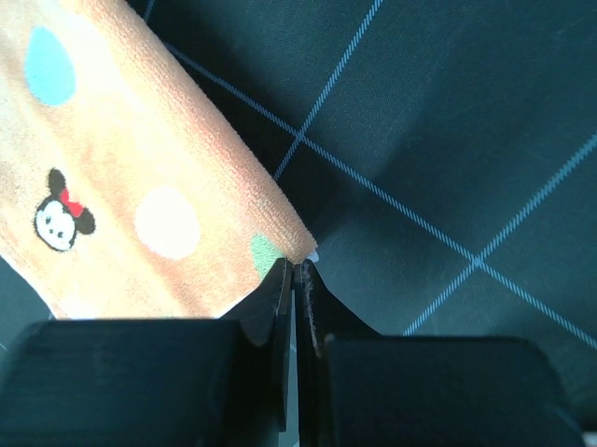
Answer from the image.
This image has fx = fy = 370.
I'd like the distance from the camera to the spot at [423, 276]. A rough figure will do. Spell it out. -> eighteen centimetres
closer one? the spot at [395, 42] / the spot at [52, 171] -> the spot at [395, 42]
Need the farther of the spot at [167, 224] and the spot at [547, 125] from the camera. -> the spot at [167, 224]
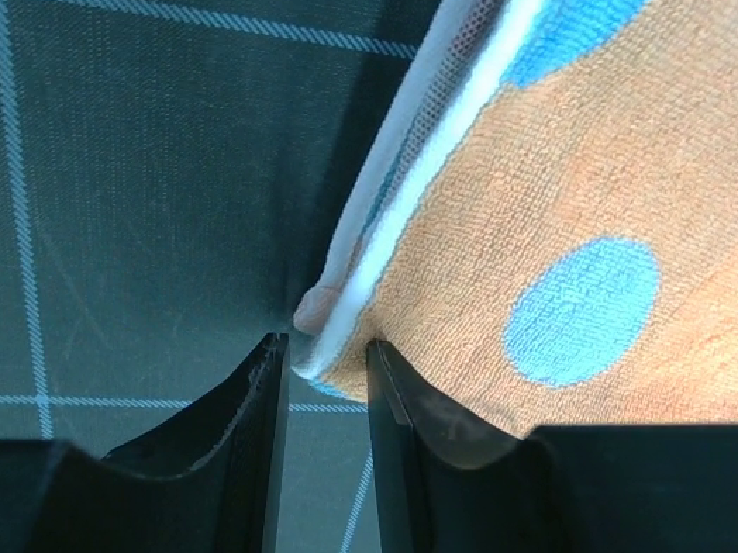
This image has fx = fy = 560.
I'd like the distance from the camera to the spot at [454, 148]. A rough figure will do. Spell it out. -> thirteen centimetres
Need the farther of the spot at [100, 522] and the spot at [141, 178] from the camera. -> the spot at [141, 178]
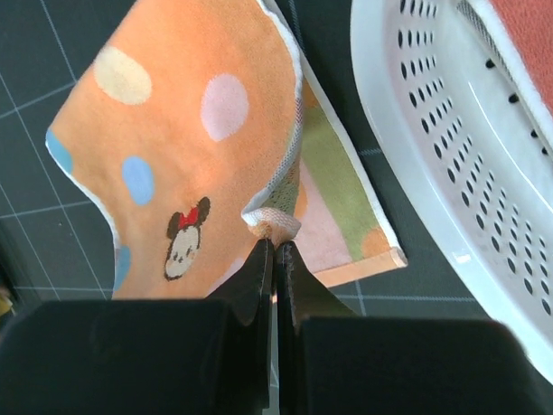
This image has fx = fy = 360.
I'd like the distance from the camera to the spot at [379, 8]. A rough figure will do. Spell it out. -> twelve centimetres
Need the farther of the spot at [421, 13] and the spot at [20, 62] from the camera. -> the spot at [20, 62]
